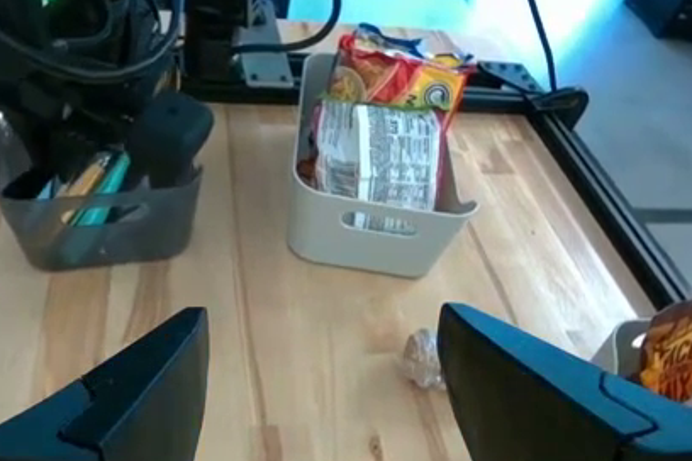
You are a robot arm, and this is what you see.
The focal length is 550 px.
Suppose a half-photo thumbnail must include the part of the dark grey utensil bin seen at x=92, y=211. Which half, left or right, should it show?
left
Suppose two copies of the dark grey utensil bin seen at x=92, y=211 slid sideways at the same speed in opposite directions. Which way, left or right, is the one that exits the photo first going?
left
